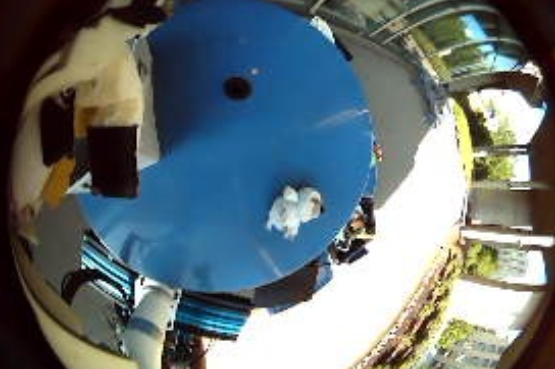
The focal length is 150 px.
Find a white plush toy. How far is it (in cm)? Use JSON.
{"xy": [294, 206], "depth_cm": 34.8}
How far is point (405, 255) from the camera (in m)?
2.454
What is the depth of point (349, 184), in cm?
51.5
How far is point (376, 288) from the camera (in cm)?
205.4
